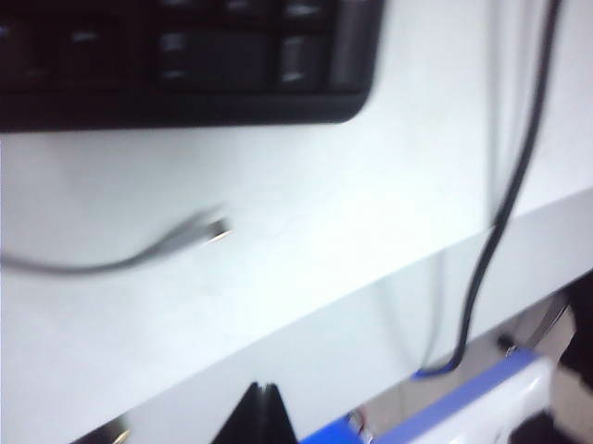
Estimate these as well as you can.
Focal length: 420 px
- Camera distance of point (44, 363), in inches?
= 6.1
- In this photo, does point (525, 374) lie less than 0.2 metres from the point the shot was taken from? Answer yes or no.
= No.
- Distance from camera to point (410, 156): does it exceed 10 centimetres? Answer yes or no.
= Yes.
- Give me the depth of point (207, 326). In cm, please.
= 17.7
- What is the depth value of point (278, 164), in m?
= 0.167
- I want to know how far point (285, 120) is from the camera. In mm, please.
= 152
